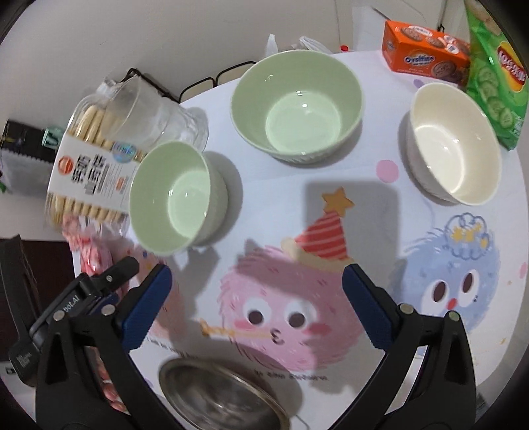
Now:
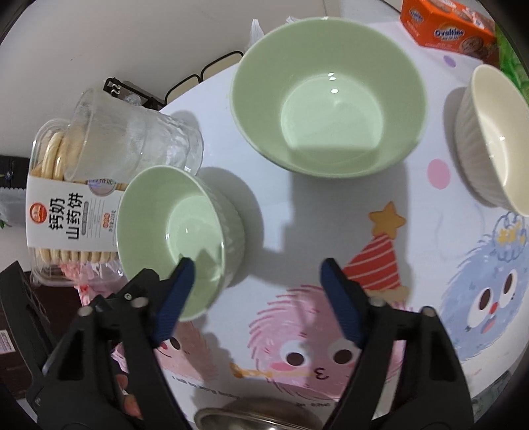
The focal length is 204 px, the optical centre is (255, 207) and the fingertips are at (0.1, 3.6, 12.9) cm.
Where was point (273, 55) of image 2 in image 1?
[265, 73]
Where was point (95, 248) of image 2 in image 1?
[105, 205]
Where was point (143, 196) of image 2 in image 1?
[157, 164]
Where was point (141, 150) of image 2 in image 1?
[163, 130]
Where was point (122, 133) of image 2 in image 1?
[152, 114]
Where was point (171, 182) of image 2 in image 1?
[181, 156]
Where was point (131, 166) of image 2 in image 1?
[153, 140]
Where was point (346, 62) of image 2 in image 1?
[317, 82]
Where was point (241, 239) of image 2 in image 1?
[225, 205]
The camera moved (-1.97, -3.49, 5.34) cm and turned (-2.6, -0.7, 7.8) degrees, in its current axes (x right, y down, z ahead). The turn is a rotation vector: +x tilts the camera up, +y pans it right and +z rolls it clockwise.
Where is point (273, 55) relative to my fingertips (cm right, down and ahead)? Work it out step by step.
In image 1: (265, 73)
Lens distortion: too large to triangulate
Depth by eye ≈ 11.1 cm
Right of the camera ≈ 1.2 cm
Down from the camera ≈ -10.5 cm
Offset = (right, down, depth) - fingertips = (1.2, -10.5, 11.1) - (0.1, 3.6, 12.9) = (1.1, -14.1, -1.8) cm
If I closed now, would that point be between the fingertips? no
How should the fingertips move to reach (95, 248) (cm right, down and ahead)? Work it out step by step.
In image 1: (105, 205)
Lens distortion: too large to triangulate
Depth by eye ≈ 19.1 cm
Right of the camera ≈ -19.9 cm
Down from the camera ≈ 5.0 cm
Offset = (right, down, depth) - fingertips = (-19.9, 5.0, 19.1) - (0.1, 3.6, 12.9) = (-20.0, 1.4, 6.2) cm
If I closed now, would that point be between the fingertips? no
